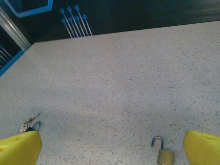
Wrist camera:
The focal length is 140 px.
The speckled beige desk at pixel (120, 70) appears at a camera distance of 43.0 cm.
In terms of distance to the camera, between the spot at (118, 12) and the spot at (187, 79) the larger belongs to the spot at (118, 12).
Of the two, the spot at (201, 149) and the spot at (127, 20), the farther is the spot at (127, 20).
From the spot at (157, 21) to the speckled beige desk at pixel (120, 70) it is 24.5 cm.
